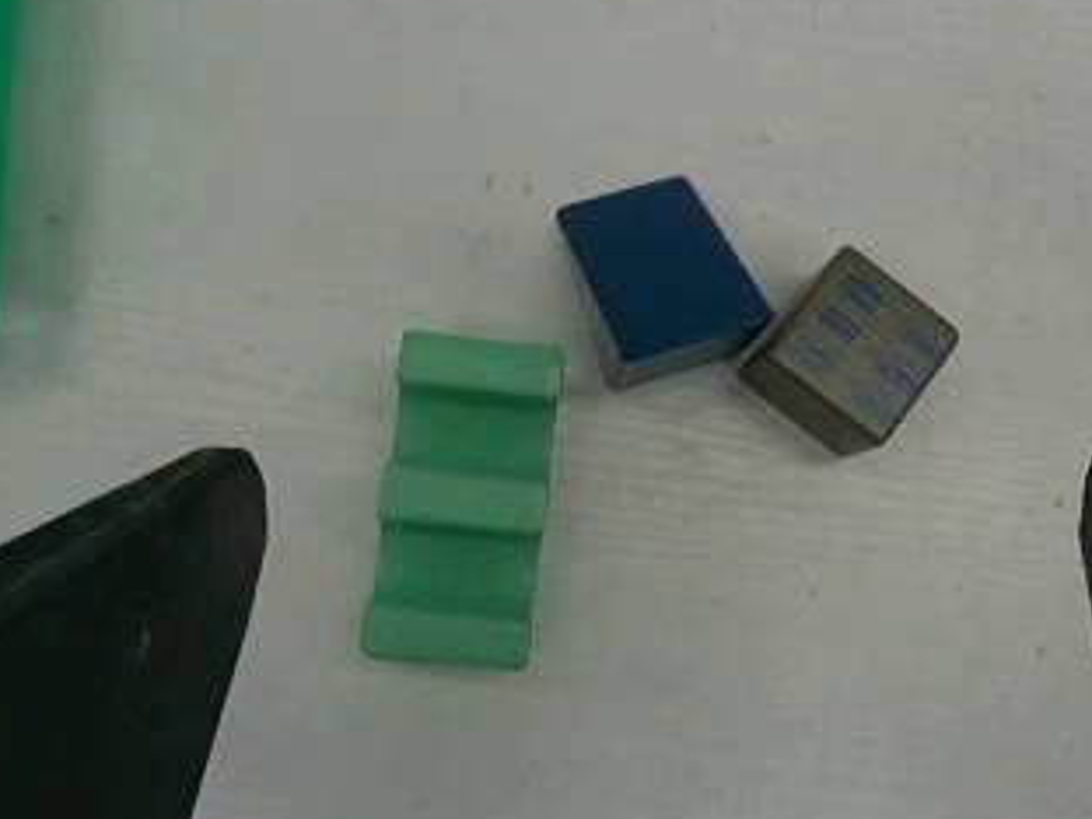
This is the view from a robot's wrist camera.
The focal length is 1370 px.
If the dark blue notched block at <677, 302> and the green block at <474, 442> traded places in a tray, with the dark blue notched block at <677, 302> moving to where the green block at <474, 442> is, which way in the image would the dark blue notched block at <677, 302> move, left or right? Left.
If you subtract the horizontal image position of the green block at <474, 442> from that of the dark blue notched block at <677, 302>, measured from the left edge, is the result positive? Yes.
